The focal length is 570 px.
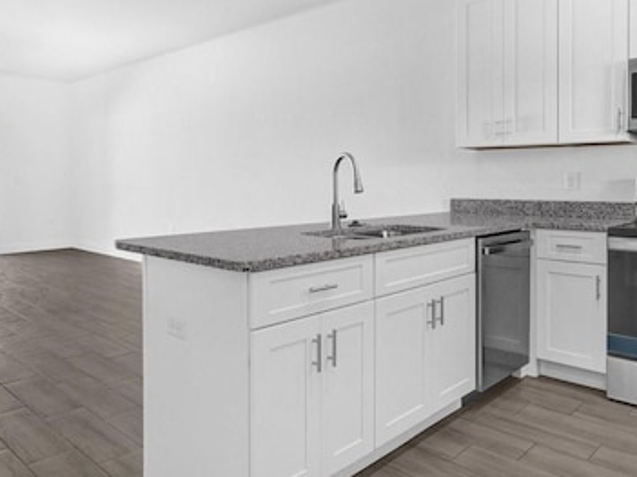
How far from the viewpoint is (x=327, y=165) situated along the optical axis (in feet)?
16.8

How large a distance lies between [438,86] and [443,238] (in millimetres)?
2033

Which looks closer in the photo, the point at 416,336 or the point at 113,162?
the point at 416,336

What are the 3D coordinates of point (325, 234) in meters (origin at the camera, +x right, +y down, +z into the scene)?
(0.03, -0.02, 2.53)

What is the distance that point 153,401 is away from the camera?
7.13 ft

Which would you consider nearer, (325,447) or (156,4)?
(325,447)

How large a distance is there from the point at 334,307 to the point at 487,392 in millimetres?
1561

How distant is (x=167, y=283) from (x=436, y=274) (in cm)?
123

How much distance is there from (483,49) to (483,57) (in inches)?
1.8

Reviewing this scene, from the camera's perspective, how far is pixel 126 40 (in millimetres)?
6190

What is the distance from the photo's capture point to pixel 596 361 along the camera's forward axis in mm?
3195

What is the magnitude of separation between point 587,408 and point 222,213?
4.20 meters

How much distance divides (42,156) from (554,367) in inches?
313

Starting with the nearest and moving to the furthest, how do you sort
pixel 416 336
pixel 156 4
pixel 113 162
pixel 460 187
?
pixel 416 336
pixel 460 187
pixel 156 4
pixel 113 162

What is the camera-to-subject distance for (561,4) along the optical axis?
3.25m

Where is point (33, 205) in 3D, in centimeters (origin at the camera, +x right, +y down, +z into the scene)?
(-441, -52, 862)

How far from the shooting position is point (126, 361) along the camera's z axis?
3651 millimetres

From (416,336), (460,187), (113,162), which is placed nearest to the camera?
(416,336)

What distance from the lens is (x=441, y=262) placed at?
8.79ft

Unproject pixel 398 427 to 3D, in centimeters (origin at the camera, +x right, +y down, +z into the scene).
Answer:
(33, 77, 245)

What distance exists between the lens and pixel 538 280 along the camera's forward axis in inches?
133

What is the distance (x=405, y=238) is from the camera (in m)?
2.39

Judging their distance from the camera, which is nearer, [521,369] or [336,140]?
[521,369]
